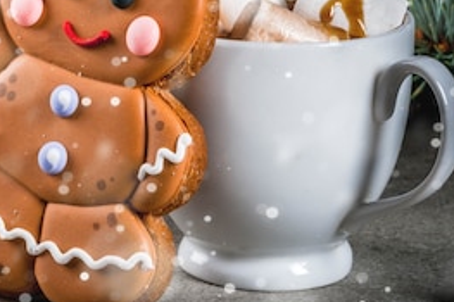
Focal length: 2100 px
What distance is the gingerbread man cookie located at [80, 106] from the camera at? From the lens, the gingerbread man cookie located at [80, 106] is about 62.7 cm away.
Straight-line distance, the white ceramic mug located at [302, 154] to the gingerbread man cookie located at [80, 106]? The real-world distance between the white ceramic mug located at [302, 154] and the gingerbread man cookie located at [80, 106] is approximately 6.8 cm.
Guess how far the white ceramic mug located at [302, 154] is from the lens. The white ceramic mug located at [302, 154] sits 62.9 cm from the camera.
